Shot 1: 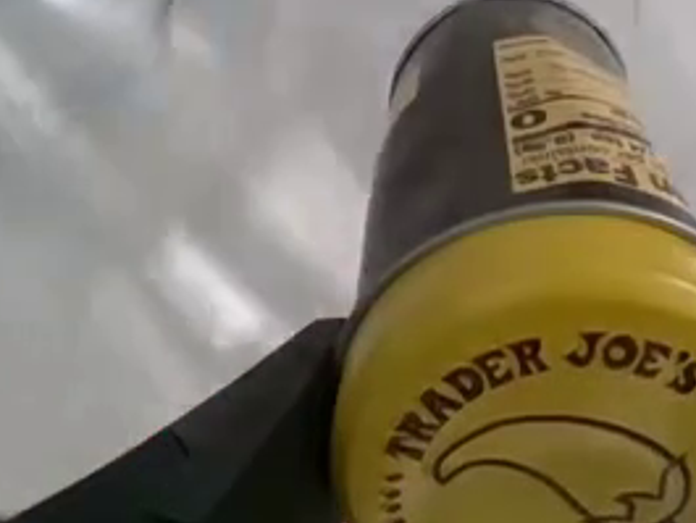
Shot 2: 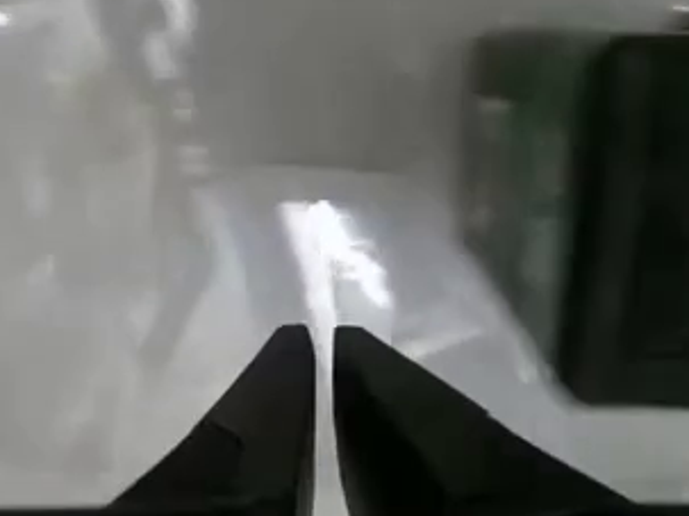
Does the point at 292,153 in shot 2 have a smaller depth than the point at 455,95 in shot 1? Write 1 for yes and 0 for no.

0

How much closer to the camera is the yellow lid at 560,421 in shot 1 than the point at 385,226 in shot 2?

118 millimeters

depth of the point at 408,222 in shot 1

About 100 millimeters

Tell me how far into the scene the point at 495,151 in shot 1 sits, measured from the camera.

About 99 millimeters

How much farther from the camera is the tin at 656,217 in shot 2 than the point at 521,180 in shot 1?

24 millimeters

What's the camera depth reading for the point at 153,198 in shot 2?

About 196 millimeters

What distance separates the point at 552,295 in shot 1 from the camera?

About 77 millimeters

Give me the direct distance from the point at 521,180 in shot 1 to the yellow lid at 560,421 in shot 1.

About 26 millimeters

